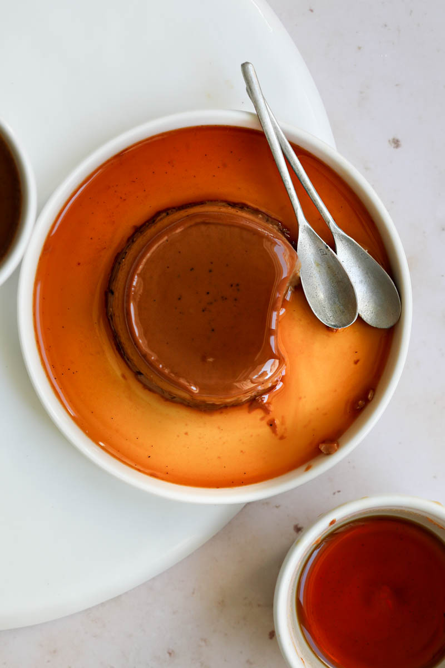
the silver spoon seen at [311, 247] end-to-end length: 118 mm
width of the white bowl seen at [266, 484]: 161 mm
width of the caramel sauce seen at [301, 334]: 151 mm
range to the white bowl seen at [266, 484]: 389 mm
the silver spoon seen at [311, 247] z-depth: 384 mm
